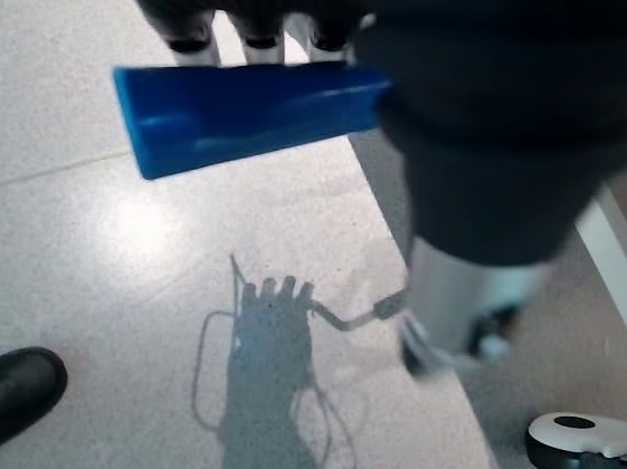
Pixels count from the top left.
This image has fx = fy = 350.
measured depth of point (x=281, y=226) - 44.3 centimeters
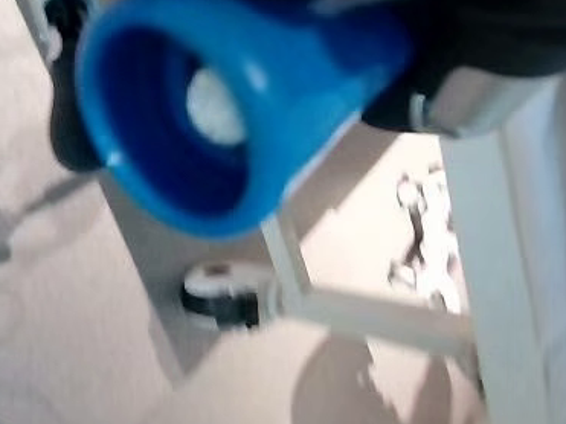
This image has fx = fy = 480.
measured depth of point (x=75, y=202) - 56.2 centimeters
